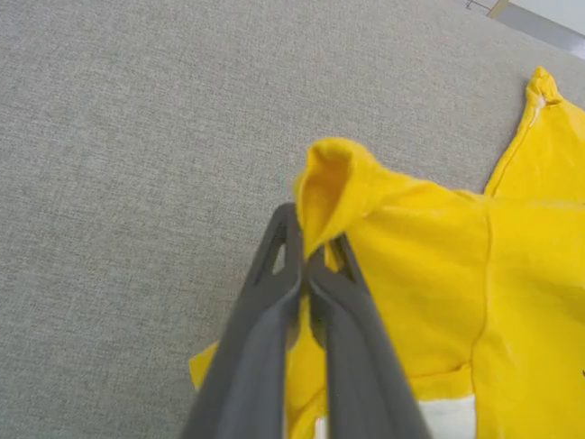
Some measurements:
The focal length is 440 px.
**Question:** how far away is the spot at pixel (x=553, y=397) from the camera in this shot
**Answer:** 8.7 inches.

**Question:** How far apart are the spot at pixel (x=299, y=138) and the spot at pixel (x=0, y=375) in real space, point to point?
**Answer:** 6.9 inches.

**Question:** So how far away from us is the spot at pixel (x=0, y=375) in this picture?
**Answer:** 6.4 inches.

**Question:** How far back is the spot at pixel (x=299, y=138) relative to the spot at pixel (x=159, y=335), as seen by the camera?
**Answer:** 2.4 inches.

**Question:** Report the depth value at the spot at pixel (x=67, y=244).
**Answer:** 7.4 inches.

